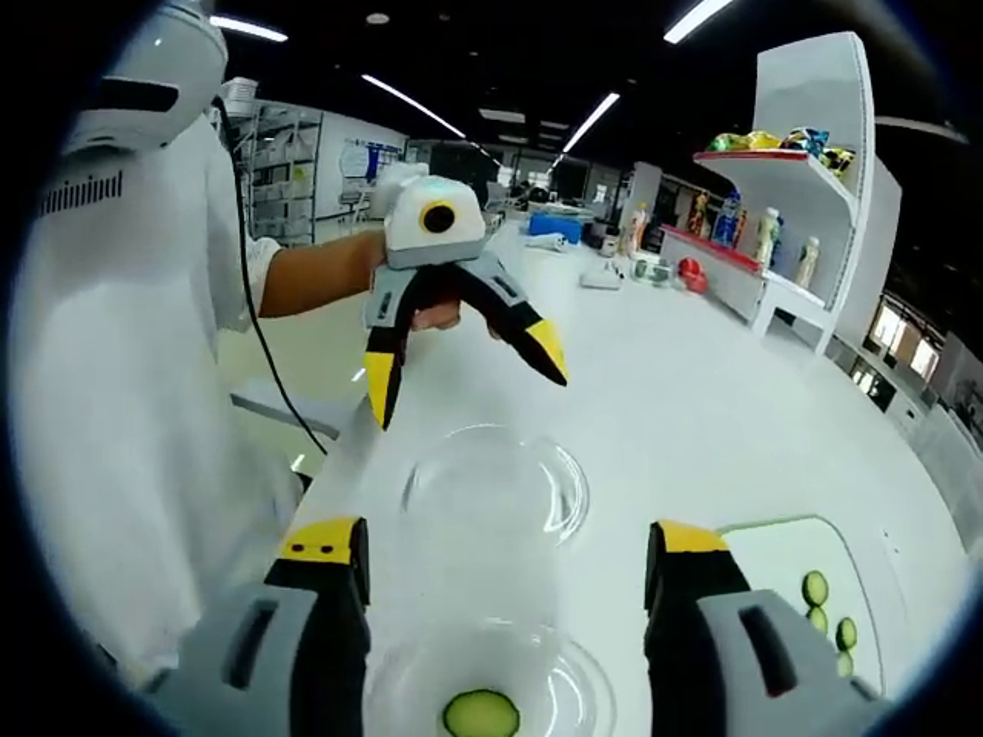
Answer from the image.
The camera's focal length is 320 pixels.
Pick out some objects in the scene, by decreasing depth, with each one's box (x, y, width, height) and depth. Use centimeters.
- blue box: [528, 212, 54, 32]; 115.5 cm
- red tomato: [683, 273, 25, 22]; 81.3 cm
- red tomato: [679, 258, 23, 21]; 79.8 cm
- clear glass bowl: [401, 425, 189, 120]; 20.6 cm

